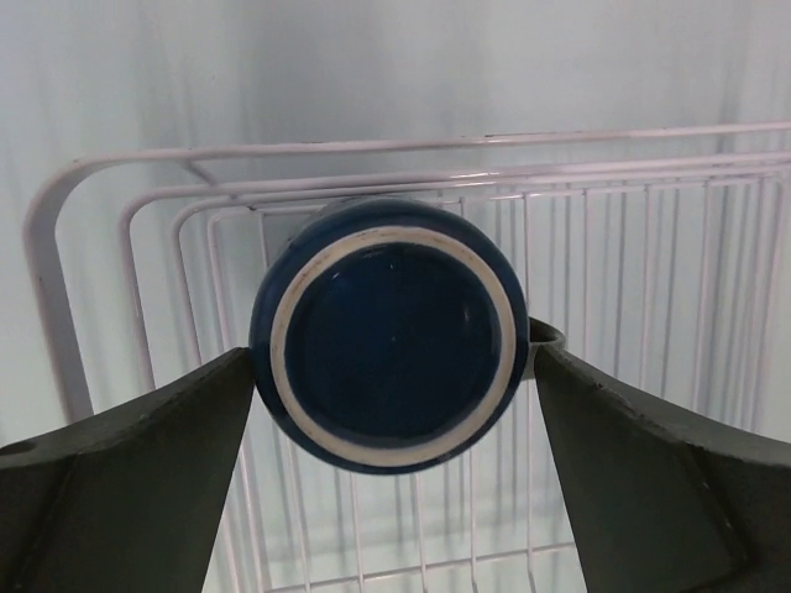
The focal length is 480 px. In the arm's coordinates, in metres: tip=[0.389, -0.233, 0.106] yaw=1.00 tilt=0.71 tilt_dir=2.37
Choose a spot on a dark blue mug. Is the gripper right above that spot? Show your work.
Dark blue mug: pixel (388, 330)
Going straight down, the gripper lands at: (393, 357)
Gap right in the image ≈ -0.003 m
Gap up in the image ≈ 0.011 m
Image right, in the arm's axes = (cos(yaw), sin(yaw)) = (cos(1.00), sin(1.00)) = (0.540, 0.841)
Image up, in the arm's axes = (-sin(yaw), cos(yaw)) = (-0.841, 0.540)
Move = gap right · image right + gap up · image up = -0.003 · (0.540, 0.841) + 0.011 · (-0.841, 0.540) = (-0.011, 0.003) m
Target = tip + move = (0.389, -0.233) + (-0.011, 0.003) = (0.378, -0.230) m
Distance to move = √((-0.011)² + 0.003²) = 0.011 m
Lined up (within 0.02 m)? 0.011 < 0.02, so yes
